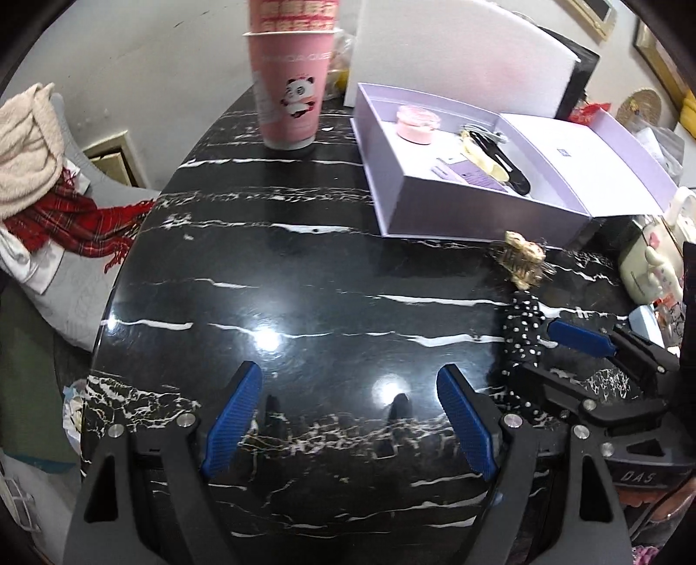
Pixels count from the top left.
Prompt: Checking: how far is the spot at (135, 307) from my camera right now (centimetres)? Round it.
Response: 15 centimeters

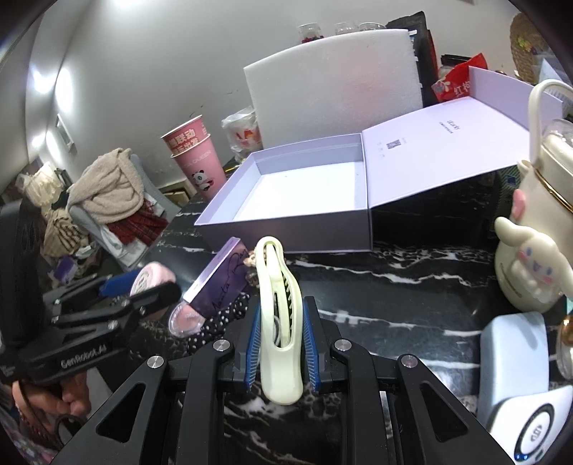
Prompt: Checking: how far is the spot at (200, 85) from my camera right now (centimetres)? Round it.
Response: 59 centimeters

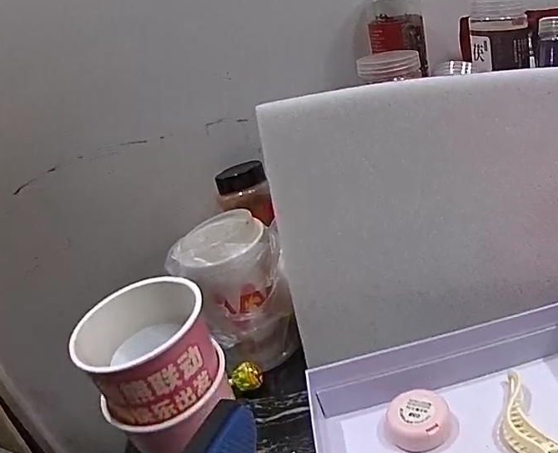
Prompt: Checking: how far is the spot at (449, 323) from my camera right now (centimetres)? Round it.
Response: 41 centimeters

